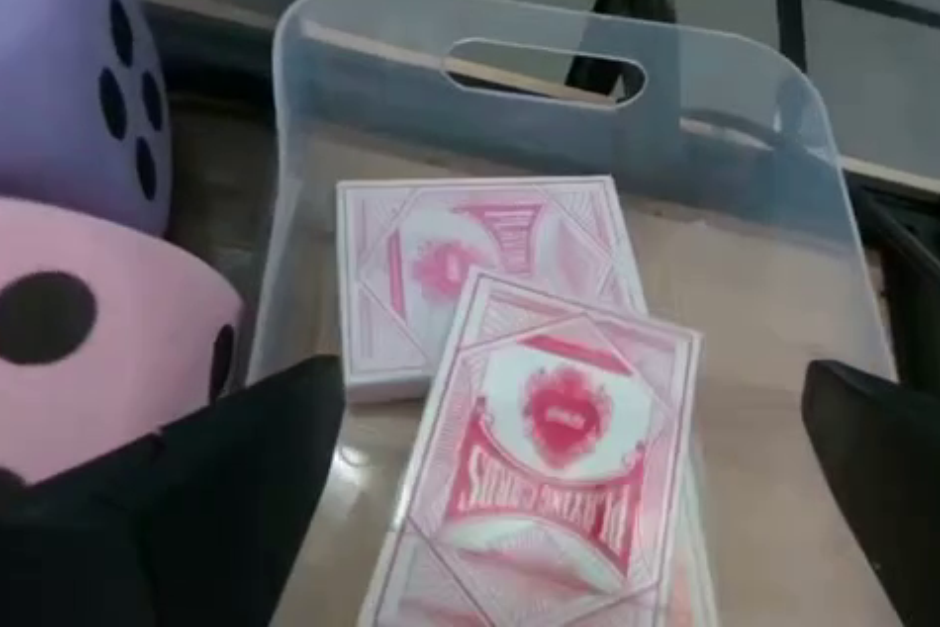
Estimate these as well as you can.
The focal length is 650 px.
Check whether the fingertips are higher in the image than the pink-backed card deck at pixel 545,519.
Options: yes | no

yes

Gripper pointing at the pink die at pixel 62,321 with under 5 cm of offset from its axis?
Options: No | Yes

No

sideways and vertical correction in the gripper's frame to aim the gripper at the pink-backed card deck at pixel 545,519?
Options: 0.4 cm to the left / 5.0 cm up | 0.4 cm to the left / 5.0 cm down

0.4 cm to the left / 5.0 cm down

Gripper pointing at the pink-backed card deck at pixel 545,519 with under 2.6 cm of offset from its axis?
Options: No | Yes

No

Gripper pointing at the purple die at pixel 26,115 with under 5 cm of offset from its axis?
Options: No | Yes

No

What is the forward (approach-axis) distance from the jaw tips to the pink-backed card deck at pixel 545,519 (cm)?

2.3 cm

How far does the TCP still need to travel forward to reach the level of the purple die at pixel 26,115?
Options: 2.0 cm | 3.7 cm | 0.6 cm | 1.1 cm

3.7 cm

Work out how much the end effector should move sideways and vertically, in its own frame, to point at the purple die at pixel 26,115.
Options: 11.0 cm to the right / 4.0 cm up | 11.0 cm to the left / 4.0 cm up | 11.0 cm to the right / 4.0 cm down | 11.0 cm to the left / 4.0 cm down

11.0 cm to the left / 4.0 cm up

